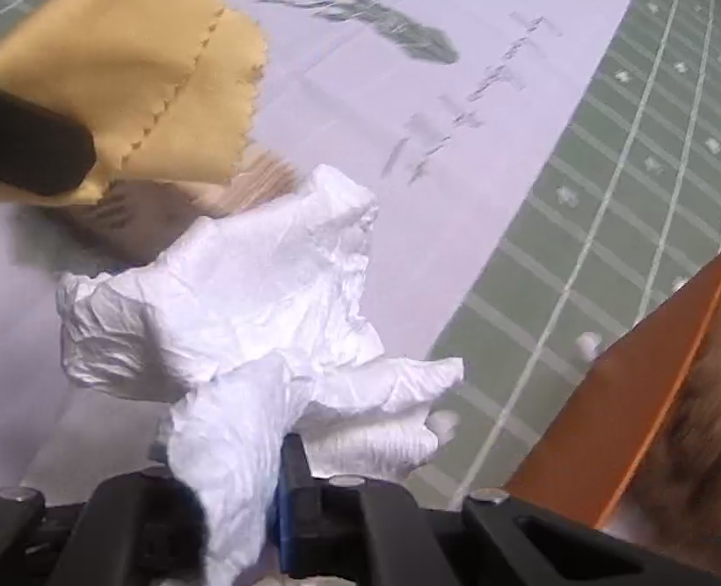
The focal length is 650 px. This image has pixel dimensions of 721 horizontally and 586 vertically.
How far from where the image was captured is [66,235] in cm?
29.3

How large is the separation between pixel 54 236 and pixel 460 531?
10.39 inches

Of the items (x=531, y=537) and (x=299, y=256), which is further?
(x=299, y=256)

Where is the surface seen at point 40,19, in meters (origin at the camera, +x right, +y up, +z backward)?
(-0.064, 0.057, -0.116)

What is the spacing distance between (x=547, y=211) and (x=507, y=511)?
0.33 m

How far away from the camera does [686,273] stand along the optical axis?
1.330ft

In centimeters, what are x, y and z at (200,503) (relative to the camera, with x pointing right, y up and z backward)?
(-2.4, -3.3, -9.7)

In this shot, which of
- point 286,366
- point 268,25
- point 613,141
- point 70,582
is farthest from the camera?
point 613,141

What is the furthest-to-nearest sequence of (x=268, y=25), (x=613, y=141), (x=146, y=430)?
(x=613, y=141) > (x=268, y=25) > (x=146, y=430)

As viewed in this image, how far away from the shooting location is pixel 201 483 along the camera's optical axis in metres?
0.10

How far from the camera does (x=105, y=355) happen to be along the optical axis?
0.13 meters

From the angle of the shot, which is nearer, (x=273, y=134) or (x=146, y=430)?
(x=146, y=430)

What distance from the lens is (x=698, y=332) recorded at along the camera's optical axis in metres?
0.21

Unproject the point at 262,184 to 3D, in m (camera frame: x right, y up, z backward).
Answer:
(-0.037, 0.042, -0.250)

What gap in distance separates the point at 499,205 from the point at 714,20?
52.9 centimetres

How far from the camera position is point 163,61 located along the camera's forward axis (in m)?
0.13

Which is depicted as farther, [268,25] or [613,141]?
[613,141]

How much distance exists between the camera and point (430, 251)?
1.147ft

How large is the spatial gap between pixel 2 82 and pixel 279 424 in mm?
88

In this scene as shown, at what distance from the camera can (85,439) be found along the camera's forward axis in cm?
24.8

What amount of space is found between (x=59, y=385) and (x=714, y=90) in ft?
2.02

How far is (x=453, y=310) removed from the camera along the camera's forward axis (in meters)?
0.34

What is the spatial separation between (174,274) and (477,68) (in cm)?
37.6
